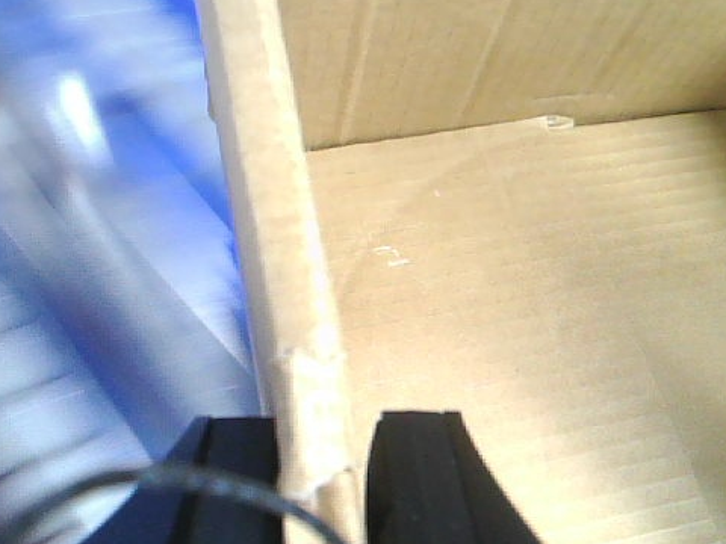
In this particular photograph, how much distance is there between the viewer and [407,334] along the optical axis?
11.95 inches

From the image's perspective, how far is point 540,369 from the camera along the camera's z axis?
0.30 metres

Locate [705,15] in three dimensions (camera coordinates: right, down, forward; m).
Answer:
(0.136, -0.103, 0.309)

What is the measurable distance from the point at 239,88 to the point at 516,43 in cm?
21.2

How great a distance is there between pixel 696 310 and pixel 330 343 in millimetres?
274

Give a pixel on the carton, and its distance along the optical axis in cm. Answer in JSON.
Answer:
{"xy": [558, 312], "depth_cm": 31.6}

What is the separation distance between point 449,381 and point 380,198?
0.09m

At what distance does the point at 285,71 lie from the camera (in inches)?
4.48

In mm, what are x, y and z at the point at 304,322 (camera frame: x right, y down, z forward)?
(-8, 7, 98)

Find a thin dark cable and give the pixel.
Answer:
(204, 481)

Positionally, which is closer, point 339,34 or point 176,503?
point 176,503

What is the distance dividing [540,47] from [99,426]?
0.25 meters

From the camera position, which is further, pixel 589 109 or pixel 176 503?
pixel 589 109

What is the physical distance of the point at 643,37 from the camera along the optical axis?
12.24 inches

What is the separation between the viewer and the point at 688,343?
323mm

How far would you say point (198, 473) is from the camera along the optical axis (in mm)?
90

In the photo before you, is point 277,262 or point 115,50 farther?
point 115,50

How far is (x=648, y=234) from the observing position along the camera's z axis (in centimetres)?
34.4

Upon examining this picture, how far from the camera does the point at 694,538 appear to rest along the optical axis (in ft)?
0.96
